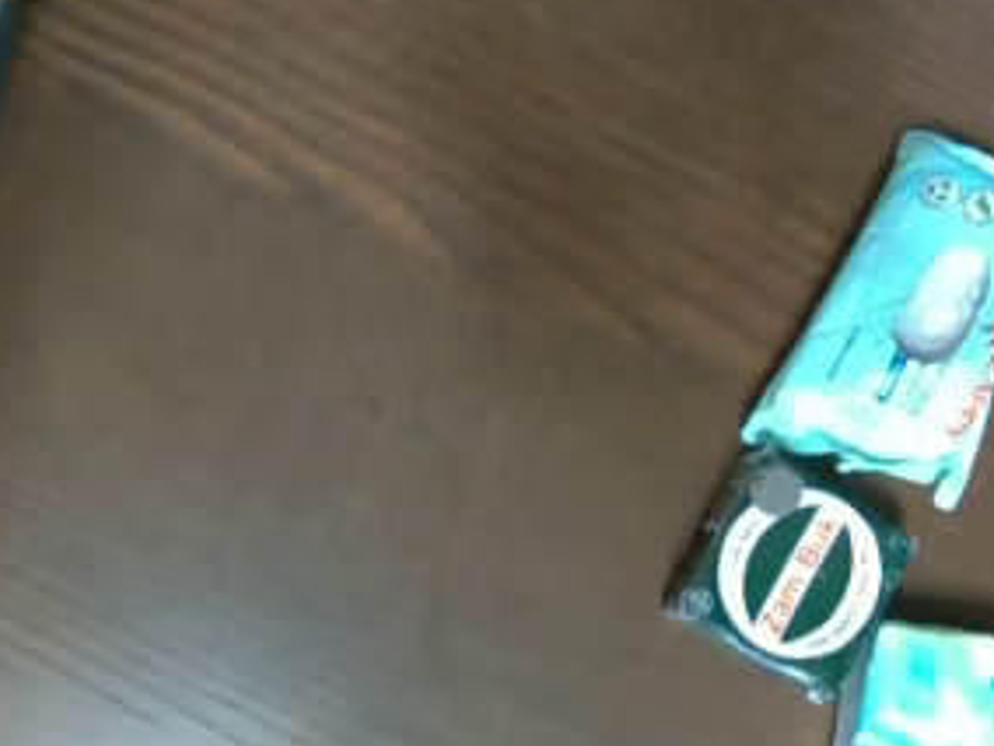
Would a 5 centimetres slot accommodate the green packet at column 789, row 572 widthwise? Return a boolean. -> False
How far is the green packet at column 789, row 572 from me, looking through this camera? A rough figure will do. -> The depth is 38 centimetres.
